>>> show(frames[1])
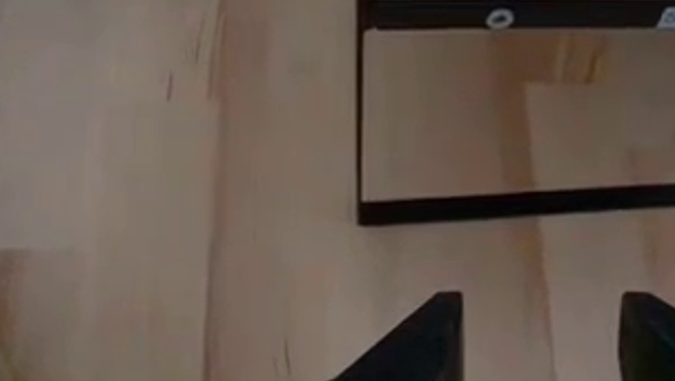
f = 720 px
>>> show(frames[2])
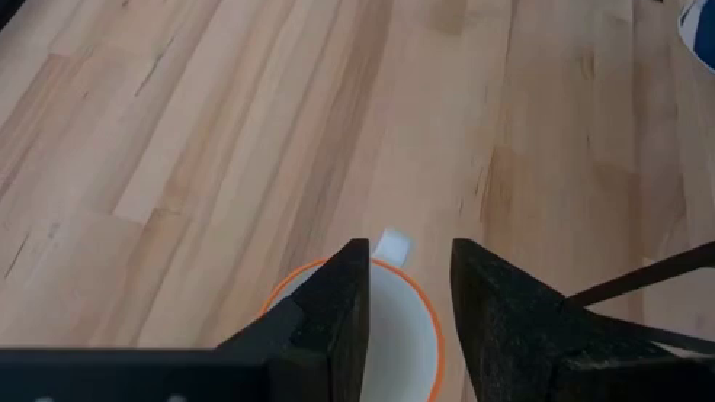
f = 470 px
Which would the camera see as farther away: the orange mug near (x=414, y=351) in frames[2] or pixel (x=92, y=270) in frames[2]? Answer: pixel (x=92, y=270) in frames[2]
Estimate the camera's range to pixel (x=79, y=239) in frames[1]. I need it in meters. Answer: 0.313
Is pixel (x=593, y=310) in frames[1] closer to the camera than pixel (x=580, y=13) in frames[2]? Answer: Yes
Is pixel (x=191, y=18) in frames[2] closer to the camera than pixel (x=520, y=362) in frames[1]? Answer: No
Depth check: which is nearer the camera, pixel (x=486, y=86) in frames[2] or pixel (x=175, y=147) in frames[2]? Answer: pixel (x=175, y=147) in frames[2]
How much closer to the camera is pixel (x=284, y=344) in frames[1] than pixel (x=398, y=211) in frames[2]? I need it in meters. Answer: 0.061
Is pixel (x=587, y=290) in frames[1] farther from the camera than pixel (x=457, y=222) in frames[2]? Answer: No
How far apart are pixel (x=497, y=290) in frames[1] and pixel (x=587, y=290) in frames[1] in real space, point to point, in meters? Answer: 0.040
